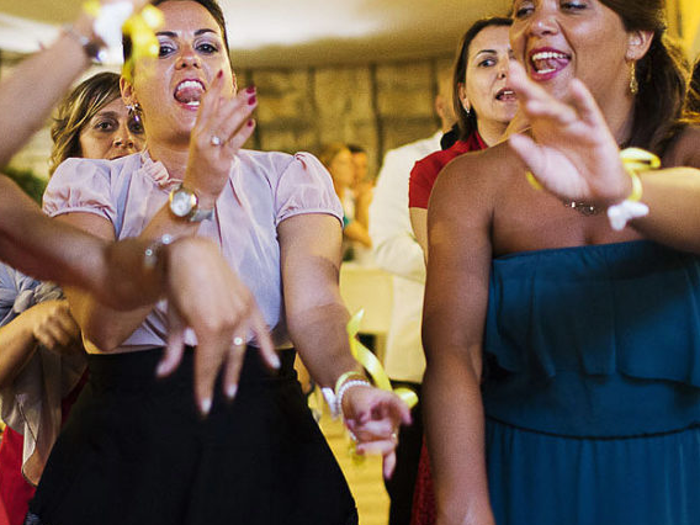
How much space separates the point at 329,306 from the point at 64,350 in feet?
2.57

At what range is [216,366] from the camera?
57.8 inches

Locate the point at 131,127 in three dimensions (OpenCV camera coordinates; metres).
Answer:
(-0.63, -0.39, 3.19)

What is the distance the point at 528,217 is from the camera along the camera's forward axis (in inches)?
78.5

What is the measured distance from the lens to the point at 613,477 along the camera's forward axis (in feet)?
6.34

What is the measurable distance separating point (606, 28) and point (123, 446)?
43.6 inches

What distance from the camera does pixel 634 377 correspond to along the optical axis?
195 cm

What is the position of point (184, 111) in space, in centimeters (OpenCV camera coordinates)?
(-32, -29, 218)

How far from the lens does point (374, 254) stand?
4394 millimetres

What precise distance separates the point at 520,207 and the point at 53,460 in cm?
95

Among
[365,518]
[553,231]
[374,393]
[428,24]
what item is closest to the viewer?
[374,393]

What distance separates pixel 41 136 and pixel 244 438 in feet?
26.3

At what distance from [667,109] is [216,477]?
3.39 feet

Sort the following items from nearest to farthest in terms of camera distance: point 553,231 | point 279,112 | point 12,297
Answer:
point 553,231
point 12,297
point 279,112

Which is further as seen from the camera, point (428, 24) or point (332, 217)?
point (428, 24)

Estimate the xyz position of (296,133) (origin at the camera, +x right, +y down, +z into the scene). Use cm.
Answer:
(-50, -120, 1048)

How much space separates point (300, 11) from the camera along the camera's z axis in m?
7.74

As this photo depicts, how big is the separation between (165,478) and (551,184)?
89cm

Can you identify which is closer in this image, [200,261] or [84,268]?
[200,261]

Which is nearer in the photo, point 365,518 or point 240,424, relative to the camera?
point 240,424

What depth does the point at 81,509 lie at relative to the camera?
1978 millimetres

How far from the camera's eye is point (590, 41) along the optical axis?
1980 millimetres

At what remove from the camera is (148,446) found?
1966 millimetres
